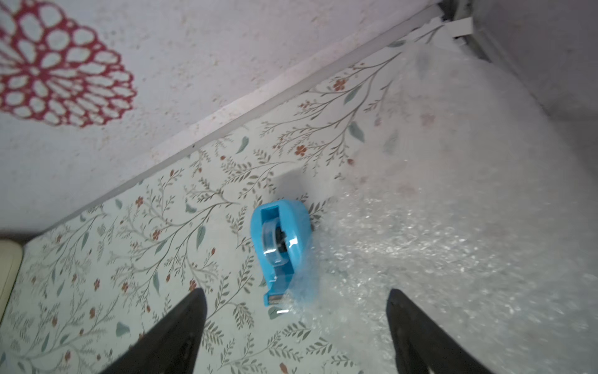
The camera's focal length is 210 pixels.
Relative to where the hand is now, is the bubble wrap seen at (459, 220) left or right?
[A] right
[B] left

A

Depth estimate for the blue tape dispenser seen at (281, 226), please.
[A] 14.8 centimeters
[B] 21.0 centimeters

B

Find the distance between the bubble wrap seen at (459, 220) and the camera.
[A] 12.1 centimeters
[B] 7.7 centimeters
[C] 18.9 centimeters

C

What's the horizontal offset of the blue tape dispenser seen at (281, 226) from the tool tip in this view?

Left by 1.7 centimeters

